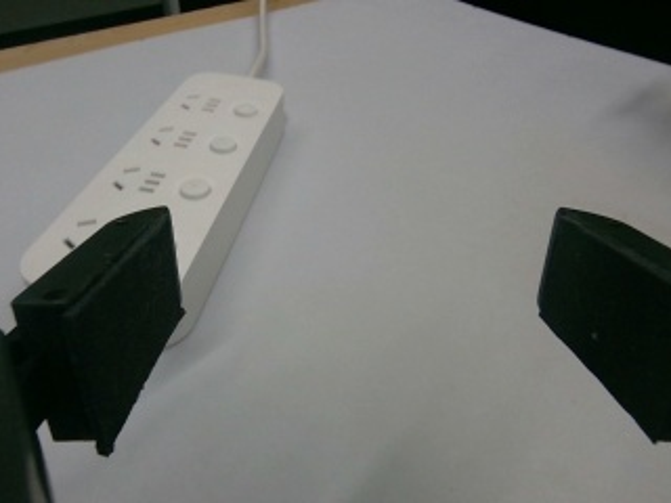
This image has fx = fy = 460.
Input: The spot at (x=420, y=271) vs the spot at (x=68, y=399): is the first one farther from the camera? Format: JSON
Output: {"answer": true}
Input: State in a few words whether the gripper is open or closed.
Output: The gripper is open.
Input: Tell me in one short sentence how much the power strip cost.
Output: I can't tell the power strip's price from this photo.
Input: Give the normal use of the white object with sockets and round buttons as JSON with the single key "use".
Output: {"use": "supplying mains power to several plugged-in devices"}
